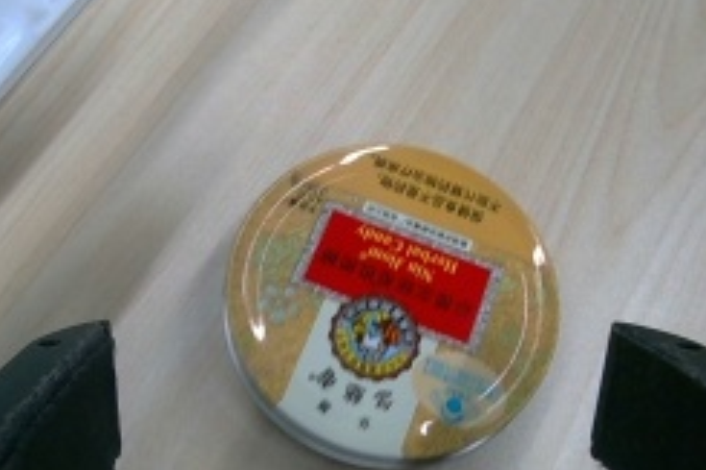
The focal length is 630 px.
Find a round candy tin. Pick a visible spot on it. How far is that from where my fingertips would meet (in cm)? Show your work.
Where the fingertips would meet: pixel (359, 353), depth ≈ 11.2 cm
Round candy tin: pixel (393, 281), depth ≈ 13.0 cm
Ahead = object depth - fingertip depth = 13.0 - 11.2 = 1.8 cm
Right of the fingertips ≈ 0.9 cm
Down from the fingertips ≈ -1.4 cm
Distance = √(ahead² + right² + down²) = √(1.8² + 0.9² + (-1.4)²) = 2.5 cm
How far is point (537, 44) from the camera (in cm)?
18.3
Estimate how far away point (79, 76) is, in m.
0.171
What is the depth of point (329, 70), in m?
0.176
